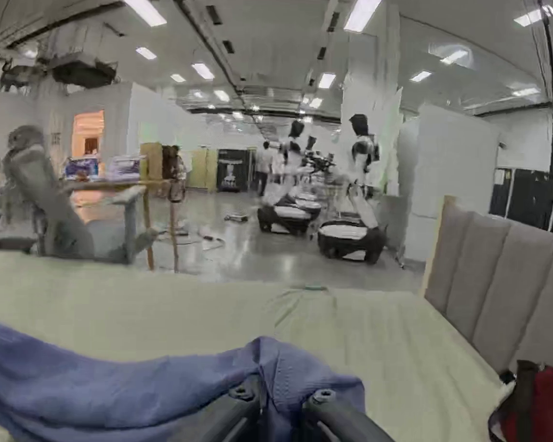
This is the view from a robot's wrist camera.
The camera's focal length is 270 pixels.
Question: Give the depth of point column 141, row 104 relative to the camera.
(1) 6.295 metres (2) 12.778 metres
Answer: 1

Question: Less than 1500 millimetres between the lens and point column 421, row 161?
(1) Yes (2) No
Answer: 2

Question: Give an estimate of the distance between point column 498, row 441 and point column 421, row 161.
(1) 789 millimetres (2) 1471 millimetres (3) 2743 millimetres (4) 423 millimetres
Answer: 3

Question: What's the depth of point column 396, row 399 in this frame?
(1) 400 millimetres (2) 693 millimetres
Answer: 1

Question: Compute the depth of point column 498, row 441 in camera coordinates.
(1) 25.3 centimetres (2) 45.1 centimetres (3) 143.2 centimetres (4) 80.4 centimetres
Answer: 1

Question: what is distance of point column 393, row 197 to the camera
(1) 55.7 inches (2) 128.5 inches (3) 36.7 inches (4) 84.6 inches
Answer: 2

